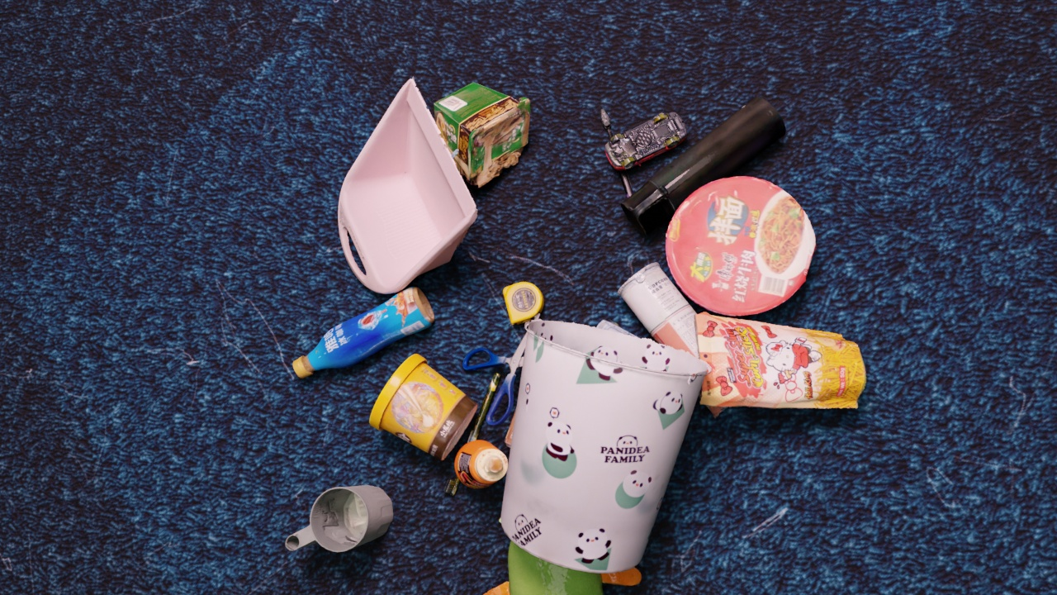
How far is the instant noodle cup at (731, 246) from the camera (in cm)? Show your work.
Edge pixels: (665, 246), (815, 246)
Real span parallel to the image plane ≈ 20.7 cm
Span in the image = 815 − 665 = 150 px
Focal length ≈ 760 px
Distance = focal length × real span ÷ span in the image = 760 × 20.7 ÷ 150 = 104.9 cm
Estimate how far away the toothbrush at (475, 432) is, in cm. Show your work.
Edge pixels: (497, 371), (449, 495)
Real span parallel to the image plane ≈ 19.1 cm
Span in the image = √((497 − 449)² + (495 − 371)²) = 133 px
Distance = focal length × real span ÷ span in the image = 760 × 19.1 ÷ 133 = 109.1 cm
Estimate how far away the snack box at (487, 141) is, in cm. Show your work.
Edge pixels: (480, 84), (480, 187)
Real span parallel to the image plane ≈ 15.1 cm
Span in the image = 187 − 84 = 103 px
Distance = focal length × real span ÷ span in the image = 760 × 15.1 ÷ 103 = 111.4 cm
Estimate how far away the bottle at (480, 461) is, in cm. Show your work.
Edge pixels: (454, 464), (508, 464)
Real span parallel to the image plane ≈ 7.2 cm
Span in the image = 508 − 454 = 54 px
Distance = focal length × real span ÷ span in the image = 760 × 7.2 ÷ 54 = 101.3 cm
